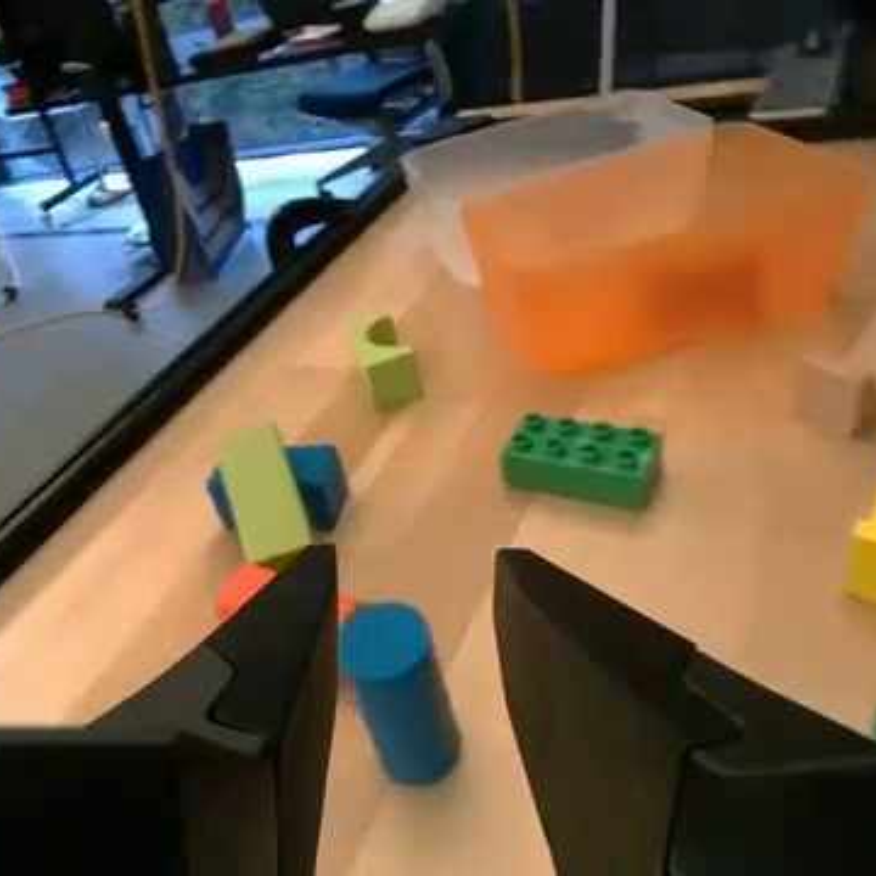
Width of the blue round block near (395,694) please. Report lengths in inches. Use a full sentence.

The breadth of the blue round block near (395,694) is about 1.1 in.

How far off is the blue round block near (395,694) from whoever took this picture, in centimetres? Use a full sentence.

The depth of the blue round block near (395,694) is 23.4 cm.

